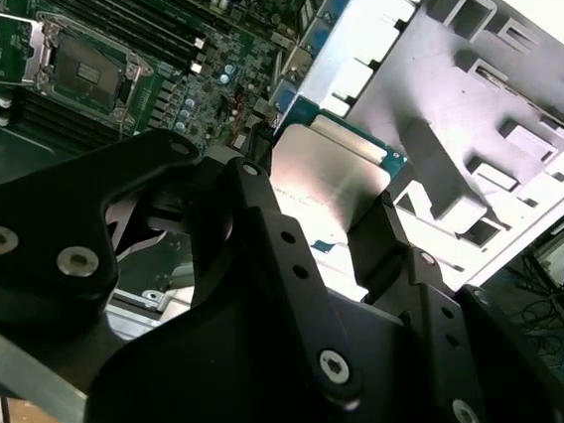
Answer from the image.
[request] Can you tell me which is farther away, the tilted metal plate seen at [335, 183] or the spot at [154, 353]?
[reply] tilted metal plate seen at [335, 183]
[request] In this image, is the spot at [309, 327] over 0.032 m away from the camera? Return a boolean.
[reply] true
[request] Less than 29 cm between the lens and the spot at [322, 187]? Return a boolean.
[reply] true
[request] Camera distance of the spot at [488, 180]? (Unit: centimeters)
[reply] 41.4
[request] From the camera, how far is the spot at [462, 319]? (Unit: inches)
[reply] 3.8
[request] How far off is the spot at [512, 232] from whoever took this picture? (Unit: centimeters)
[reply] 47.7
